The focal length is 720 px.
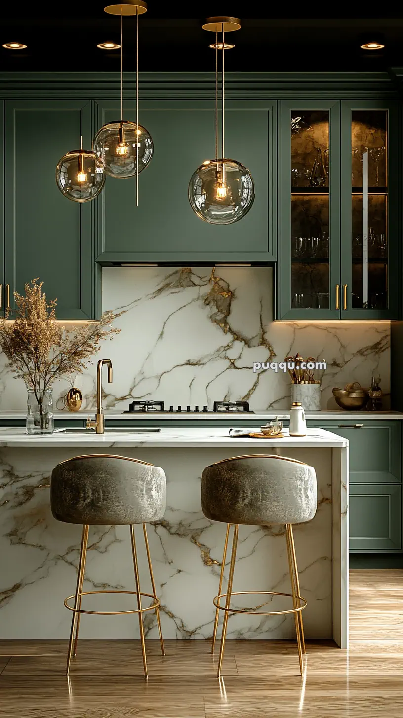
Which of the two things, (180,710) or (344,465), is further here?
(344,465)

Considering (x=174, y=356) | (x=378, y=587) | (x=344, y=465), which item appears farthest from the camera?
(x=174, y=356)

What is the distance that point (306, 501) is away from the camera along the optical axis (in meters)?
2.67

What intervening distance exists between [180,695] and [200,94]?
345 centimetres

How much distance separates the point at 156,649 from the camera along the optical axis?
3.01m

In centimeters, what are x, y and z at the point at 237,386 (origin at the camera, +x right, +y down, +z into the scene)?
(25, 19, 489)

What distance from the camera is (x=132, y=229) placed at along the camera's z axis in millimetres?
4523

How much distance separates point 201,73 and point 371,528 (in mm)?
2947

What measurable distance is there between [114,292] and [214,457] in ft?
6.79

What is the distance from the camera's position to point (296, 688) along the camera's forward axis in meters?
2.64

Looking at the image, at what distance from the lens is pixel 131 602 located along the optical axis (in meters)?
3.11

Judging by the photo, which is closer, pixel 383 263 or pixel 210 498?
pixel 210 498

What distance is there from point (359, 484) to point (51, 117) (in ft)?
9.72

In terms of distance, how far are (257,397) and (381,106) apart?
2.02 meters

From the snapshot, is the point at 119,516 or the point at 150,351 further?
the point at 150,351

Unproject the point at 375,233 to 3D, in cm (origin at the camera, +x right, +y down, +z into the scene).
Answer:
(109, -79, 455)

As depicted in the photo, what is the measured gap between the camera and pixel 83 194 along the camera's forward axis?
9.41 ft

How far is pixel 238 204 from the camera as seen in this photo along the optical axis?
2.77 metres

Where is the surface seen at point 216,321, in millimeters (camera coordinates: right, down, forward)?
(99, -252, 4895)

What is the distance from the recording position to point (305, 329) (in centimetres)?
489

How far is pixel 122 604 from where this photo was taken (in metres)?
3.11

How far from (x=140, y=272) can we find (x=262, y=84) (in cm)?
143

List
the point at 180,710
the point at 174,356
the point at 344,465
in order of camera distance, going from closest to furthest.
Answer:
the point at 180,710 → the point at 344,465 → the point at 174,356
